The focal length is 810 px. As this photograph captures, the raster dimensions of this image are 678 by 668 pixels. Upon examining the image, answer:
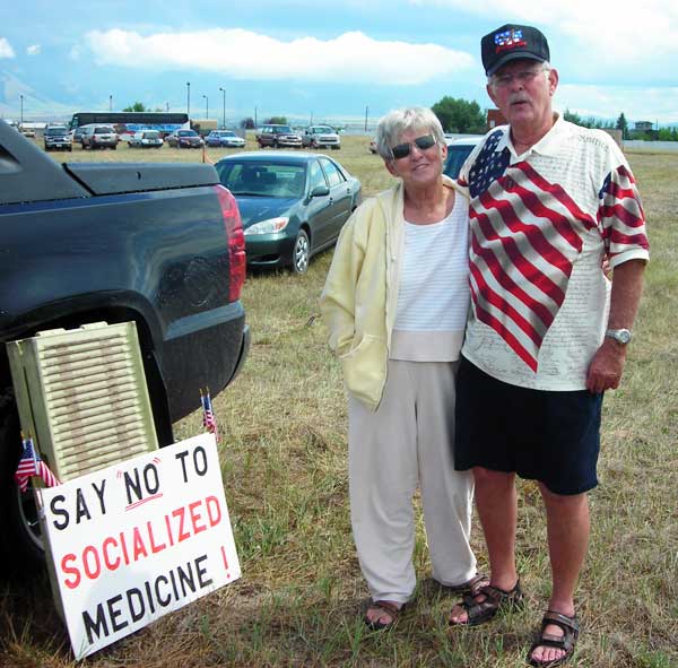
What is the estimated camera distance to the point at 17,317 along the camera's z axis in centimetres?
233

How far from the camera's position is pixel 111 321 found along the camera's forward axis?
2.62 meters

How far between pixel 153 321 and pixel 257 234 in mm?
6018

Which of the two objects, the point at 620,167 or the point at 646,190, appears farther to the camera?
the point at 646,190

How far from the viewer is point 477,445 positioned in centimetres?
257

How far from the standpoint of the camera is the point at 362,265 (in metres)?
2.63

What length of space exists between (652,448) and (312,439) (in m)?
1.79

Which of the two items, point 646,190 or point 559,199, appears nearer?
point 559,199

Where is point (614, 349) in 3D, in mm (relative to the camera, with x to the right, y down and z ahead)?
(785, 45, 2301)

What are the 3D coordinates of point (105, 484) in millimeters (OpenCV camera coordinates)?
(-694, 447, 2400)

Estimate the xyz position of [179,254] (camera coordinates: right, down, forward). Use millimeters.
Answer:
(-552, -273, 2785)

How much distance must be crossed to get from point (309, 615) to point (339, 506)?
821 millimetres

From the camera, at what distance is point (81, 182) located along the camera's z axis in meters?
2.61

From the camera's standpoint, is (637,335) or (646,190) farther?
(646,190)

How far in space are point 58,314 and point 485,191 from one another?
1.34 m

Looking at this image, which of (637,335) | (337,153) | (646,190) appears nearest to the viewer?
(637,335)

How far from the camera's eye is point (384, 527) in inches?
109

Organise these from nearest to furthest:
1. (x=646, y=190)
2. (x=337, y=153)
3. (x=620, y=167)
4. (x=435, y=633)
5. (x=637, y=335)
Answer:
(x=620, y=167)
(x=435, y=633)
(x=637, y=335)
(x=646, y=190)
(x=337, y=153)

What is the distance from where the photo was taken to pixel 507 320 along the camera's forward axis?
7.82ft

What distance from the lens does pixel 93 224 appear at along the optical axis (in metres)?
2.52

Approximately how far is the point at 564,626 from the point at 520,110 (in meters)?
1.64

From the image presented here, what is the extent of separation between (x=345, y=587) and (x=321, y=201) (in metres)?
7.22

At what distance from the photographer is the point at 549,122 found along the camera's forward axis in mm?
2371
